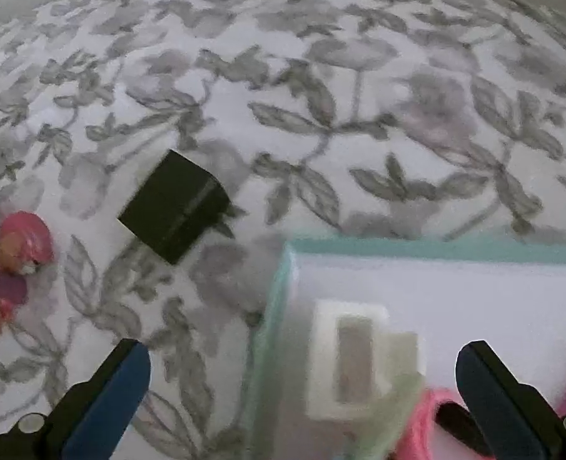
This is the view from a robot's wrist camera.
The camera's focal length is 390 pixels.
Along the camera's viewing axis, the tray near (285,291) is 17 cm out.
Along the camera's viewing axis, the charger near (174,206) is 19 cm out.
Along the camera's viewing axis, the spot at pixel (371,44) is 26 cm out.
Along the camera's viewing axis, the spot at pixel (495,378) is 8 cm out.
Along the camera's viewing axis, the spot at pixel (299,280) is 19 cm out.
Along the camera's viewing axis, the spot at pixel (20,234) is 19 cm out.
